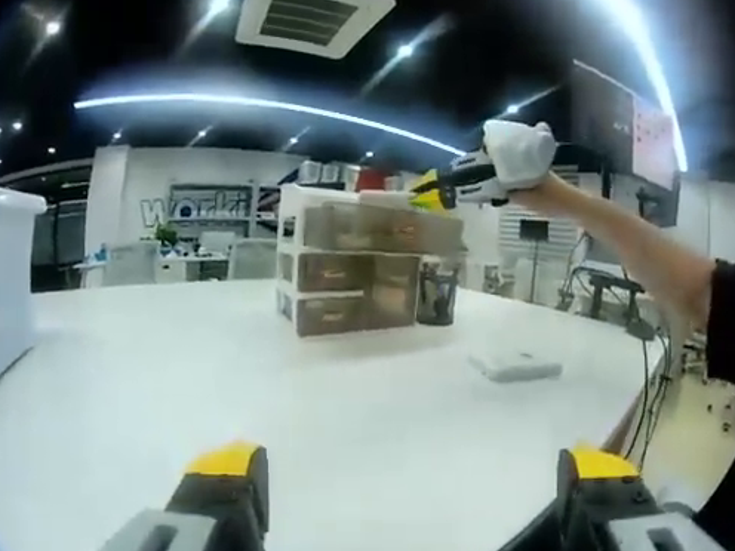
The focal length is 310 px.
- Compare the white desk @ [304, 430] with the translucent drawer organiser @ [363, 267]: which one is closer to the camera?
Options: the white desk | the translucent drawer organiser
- the white desk
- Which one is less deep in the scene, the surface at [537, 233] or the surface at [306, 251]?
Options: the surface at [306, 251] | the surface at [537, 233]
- the surface at [306, 251]
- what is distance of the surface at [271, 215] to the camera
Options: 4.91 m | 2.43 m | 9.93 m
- 4.91 m
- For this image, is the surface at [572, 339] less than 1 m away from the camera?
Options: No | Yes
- Yes
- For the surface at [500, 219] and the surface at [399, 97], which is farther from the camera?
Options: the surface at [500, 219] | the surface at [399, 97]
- the surface at [500, 219]
